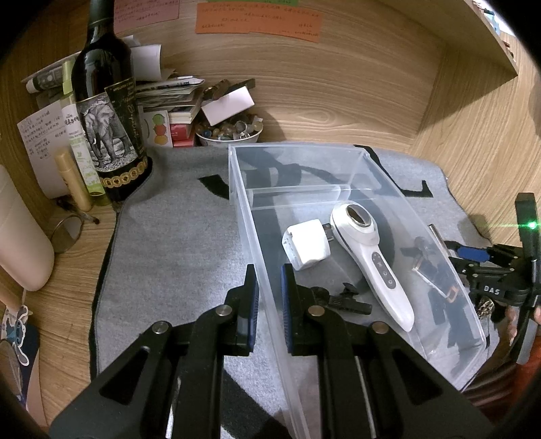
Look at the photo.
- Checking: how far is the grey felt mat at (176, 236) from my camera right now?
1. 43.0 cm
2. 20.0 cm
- 2.
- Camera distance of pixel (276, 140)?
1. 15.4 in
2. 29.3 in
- 1.
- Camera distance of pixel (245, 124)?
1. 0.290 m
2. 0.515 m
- 1.
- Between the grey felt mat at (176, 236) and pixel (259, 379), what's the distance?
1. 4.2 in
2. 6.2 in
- 2.
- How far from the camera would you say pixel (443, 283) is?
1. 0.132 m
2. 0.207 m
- 1.
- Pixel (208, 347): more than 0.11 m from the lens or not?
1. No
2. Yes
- 1.
